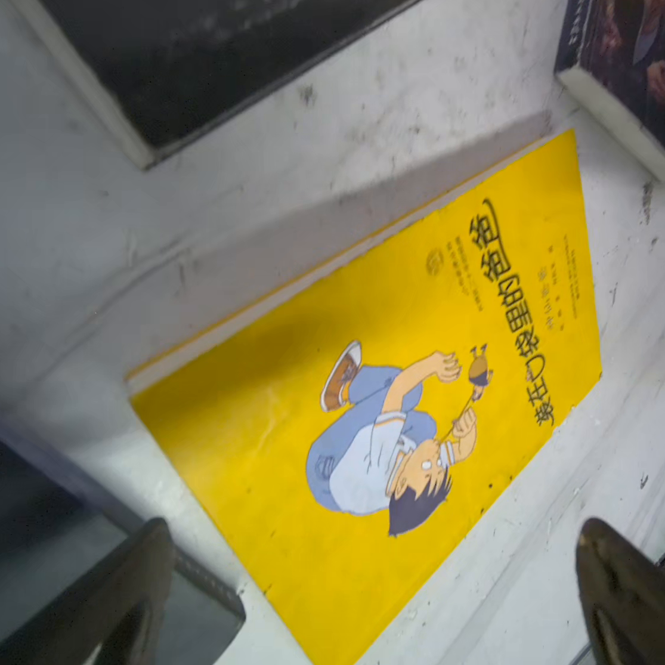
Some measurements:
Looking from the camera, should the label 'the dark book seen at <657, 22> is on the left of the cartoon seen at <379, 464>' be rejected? Yes
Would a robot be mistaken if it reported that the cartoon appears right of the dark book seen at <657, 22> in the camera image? Yes
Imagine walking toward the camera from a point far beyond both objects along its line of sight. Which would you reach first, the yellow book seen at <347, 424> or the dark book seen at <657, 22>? The dark book
